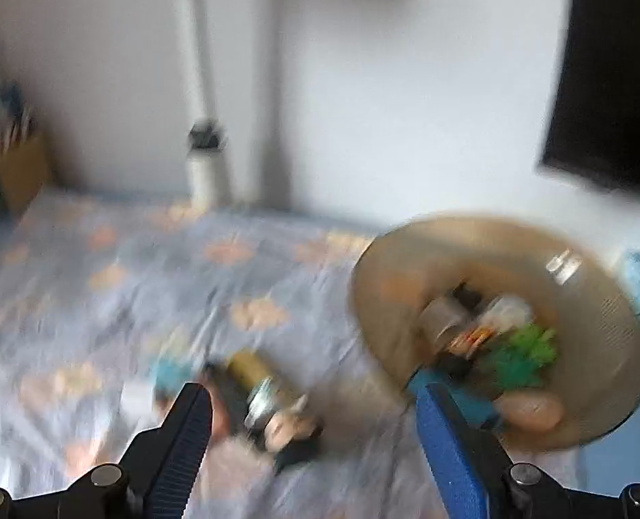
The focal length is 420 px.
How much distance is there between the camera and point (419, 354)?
1.144 feet

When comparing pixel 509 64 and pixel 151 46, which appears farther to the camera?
pixel 151 46

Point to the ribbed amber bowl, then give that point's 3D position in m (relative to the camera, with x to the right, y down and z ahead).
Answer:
[388, 278], at (0.062, 0.017, 0.374)

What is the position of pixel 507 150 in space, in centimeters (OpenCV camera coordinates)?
(19.7, -11.7, 40.3)

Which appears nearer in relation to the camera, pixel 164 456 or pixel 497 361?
pixel 164 456

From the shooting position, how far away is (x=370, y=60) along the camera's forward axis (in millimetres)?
396

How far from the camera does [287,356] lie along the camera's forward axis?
0.351 meters

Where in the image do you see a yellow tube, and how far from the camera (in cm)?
[252,367], 32.9 cm

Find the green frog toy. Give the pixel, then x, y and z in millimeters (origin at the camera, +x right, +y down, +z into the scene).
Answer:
(518,353), at (171, 79, 327)

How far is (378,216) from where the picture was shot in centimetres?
49.8

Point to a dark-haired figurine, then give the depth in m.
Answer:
[289,432], 0.255 m

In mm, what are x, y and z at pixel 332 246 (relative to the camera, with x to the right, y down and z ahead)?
(13, -14, 454)

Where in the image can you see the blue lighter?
(474,411)

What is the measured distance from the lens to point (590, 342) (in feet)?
1.049

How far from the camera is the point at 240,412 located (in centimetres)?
28.4

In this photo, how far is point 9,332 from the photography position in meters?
0.357

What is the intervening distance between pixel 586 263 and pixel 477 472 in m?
0.364

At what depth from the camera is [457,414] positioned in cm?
9.3

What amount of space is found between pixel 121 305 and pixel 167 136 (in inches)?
9.71

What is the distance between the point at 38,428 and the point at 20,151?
0.440 m

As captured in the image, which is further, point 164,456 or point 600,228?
point 600,228

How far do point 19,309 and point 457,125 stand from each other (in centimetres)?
51.9
